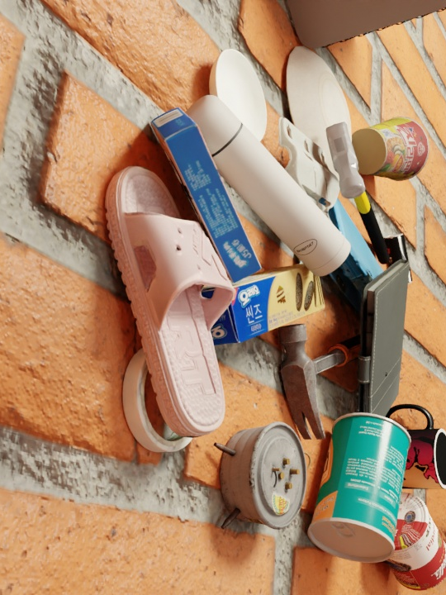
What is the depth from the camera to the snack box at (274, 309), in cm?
78.9
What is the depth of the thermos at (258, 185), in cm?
78.4
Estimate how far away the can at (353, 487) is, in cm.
90.6
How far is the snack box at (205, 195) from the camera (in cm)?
70.5
